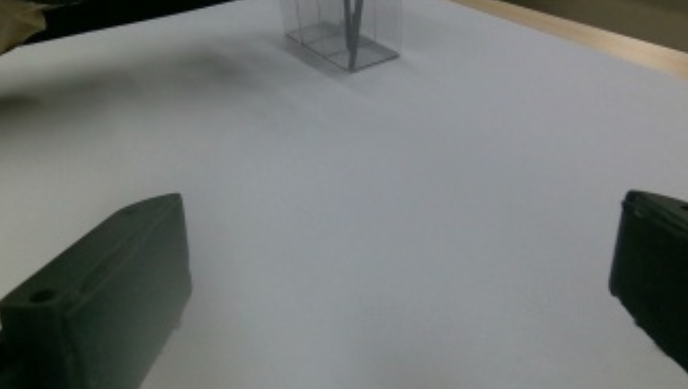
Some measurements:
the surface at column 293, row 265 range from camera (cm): 23.0
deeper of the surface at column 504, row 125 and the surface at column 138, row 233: surface at column 504, row 125
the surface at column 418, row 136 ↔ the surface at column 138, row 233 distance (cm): 25.4
